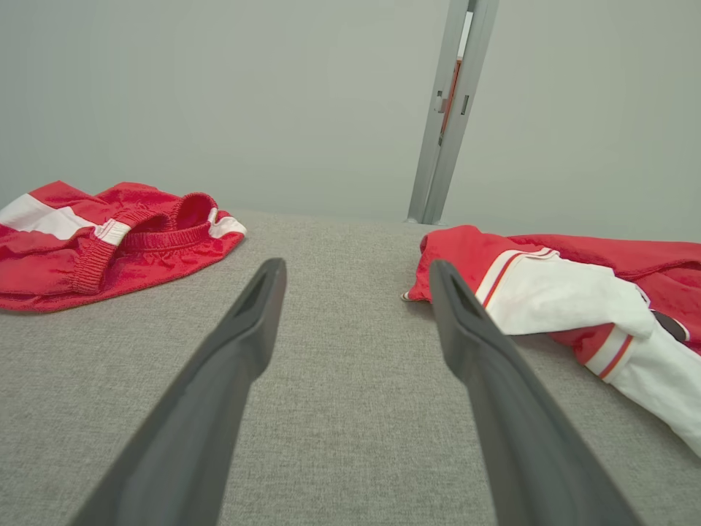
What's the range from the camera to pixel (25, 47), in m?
~0.582 m

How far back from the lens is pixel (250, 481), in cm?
~18.4 cm

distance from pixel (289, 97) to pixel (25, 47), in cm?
~47.5 cm

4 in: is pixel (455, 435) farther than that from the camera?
Yes

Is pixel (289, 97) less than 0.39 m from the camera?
No

